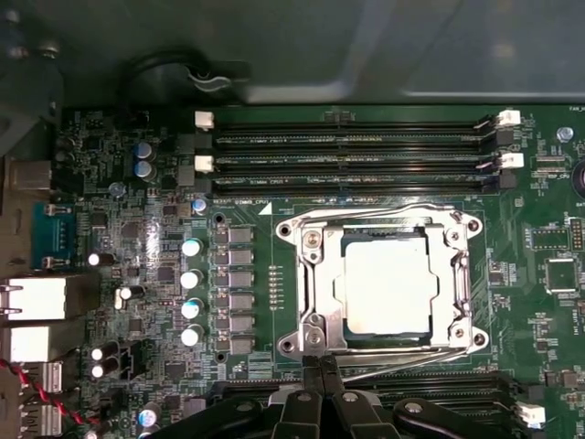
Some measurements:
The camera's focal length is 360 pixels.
Input: Give the depth of the cpu cover at (458, 274) relative to the camera.
A. 0.25 m
B. 0.12 m
C. 0.17 m
Output: C
Input: Along the viewing direction, how far away is the spot at (178, 305)?
A. 0.29 m
B. 0.06 m
C. 0.17 m
D. 0.10 m
Output: C
Input: What's the camera's distance to the spot at (452, 292)?
A. 0.07 m
B. 0.17 m
C. 0.11 m
Output: B
Input: What is the distance between the spot at (543, 361) and the spot at (66, 99), measured point to point?
A. 0.13 m
B. 0.26 m
Output: B
Input: is the spot at (66, 99) further away than 0.1 m from cam
A. Yes
B. No
Output: A
